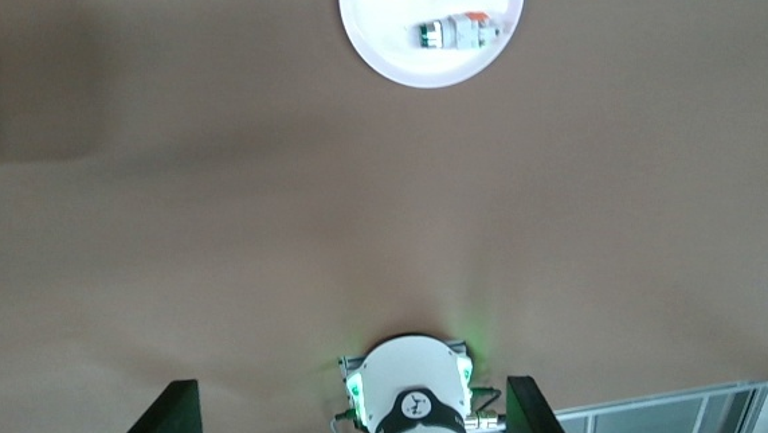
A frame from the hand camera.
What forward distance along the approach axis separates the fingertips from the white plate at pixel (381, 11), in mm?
Around 387 millimeters forward.
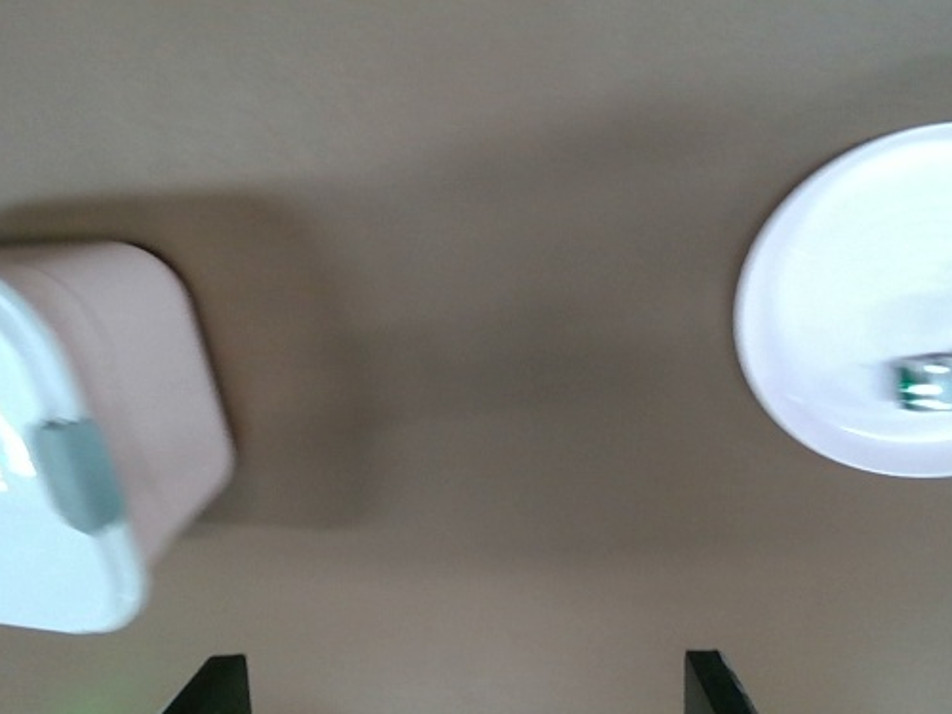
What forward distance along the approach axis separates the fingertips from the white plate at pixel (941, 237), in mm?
Around 209 millimeters forward.
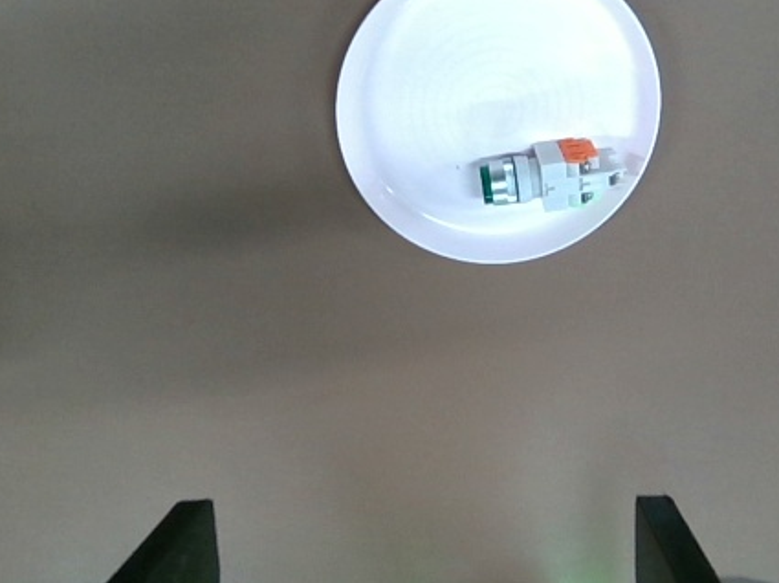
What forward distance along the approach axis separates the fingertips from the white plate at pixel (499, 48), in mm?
Around 253 millimeters forward.
